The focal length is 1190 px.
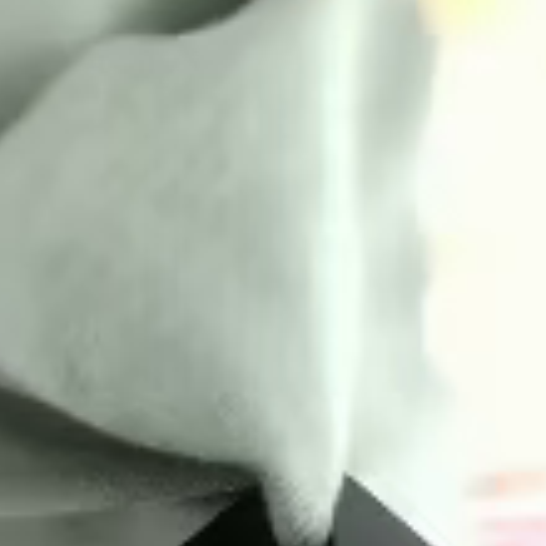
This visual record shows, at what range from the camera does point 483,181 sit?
0.317 m

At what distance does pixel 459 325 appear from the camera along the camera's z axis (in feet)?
1.062

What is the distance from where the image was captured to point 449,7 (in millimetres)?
302

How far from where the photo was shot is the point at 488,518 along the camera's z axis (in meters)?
0.344

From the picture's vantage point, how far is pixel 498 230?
32.2 cm

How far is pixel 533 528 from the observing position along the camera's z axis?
35.2 centimetres

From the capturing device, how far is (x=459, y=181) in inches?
12.35

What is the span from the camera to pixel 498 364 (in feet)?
1.091
